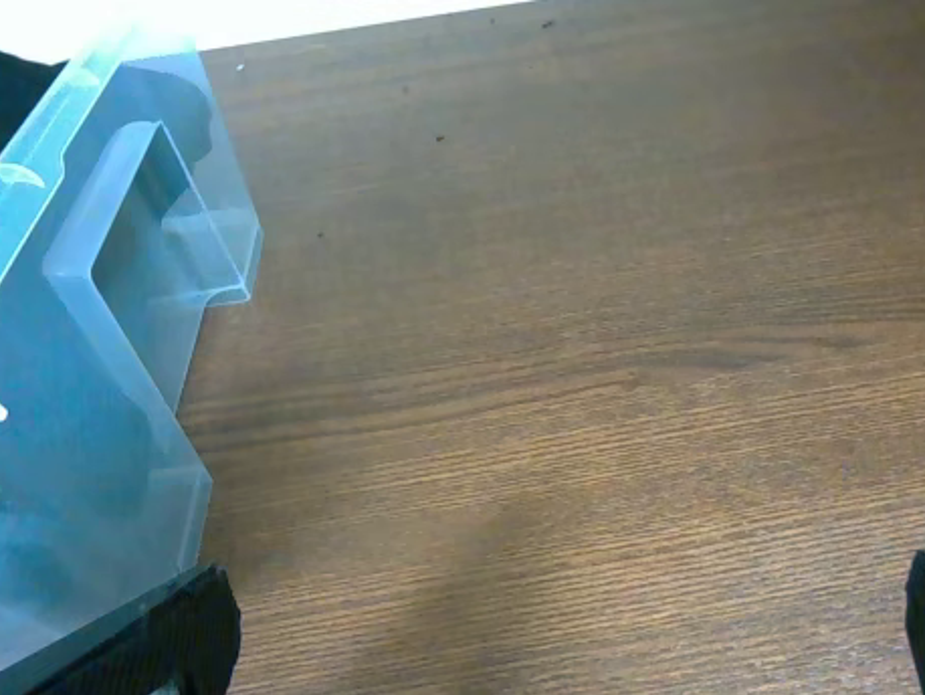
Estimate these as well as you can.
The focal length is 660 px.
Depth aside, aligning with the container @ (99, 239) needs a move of 5.3 inches left and 0.9 inches up.
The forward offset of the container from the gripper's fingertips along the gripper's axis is 4.8 inches.
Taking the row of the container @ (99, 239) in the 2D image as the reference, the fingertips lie below it.
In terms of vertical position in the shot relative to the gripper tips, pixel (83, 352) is further up.
